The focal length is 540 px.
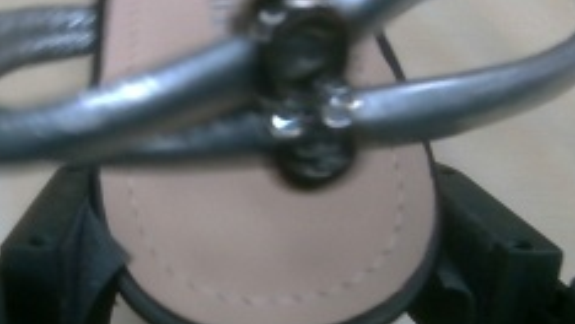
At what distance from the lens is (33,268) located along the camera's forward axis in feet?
0.215

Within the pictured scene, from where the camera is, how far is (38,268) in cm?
6.6

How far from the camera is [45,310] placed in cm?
6.7

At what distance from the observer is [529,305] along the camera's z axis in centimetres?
7.8

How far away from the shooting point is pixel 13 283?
0.066 metres

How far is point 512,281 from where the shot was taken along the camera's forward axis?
76 millimetres

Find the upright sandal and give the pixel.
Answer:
(261, 229)

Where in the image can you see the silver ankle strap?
(224, 99)

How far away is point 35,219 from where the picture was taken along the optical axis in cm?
7.3
